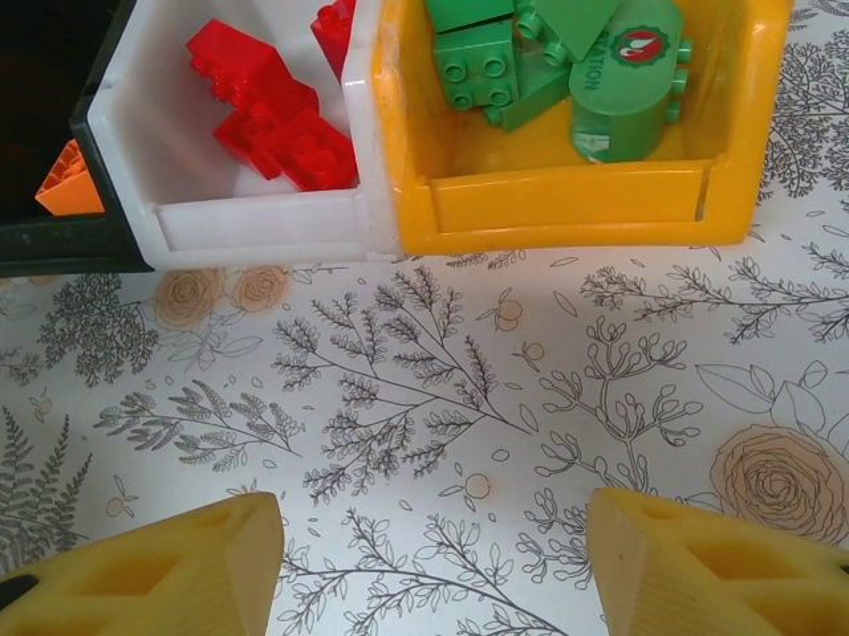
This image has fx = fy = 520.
### Where would the orange-yellow bin at x=571, y=199 land, bottom or top, once the image is given a quarter-turn clockwise?
A. top
B. bottom
B.

### Is the white bin at x=254, y=225 most distant from the left or right edge of the photo?
A. right
B. left
A.

### Which direction, right or left, would you tug the orange-yellow bin at x=571, y=199 to get it farther from the middle of the image?
A. left
B. right
B.

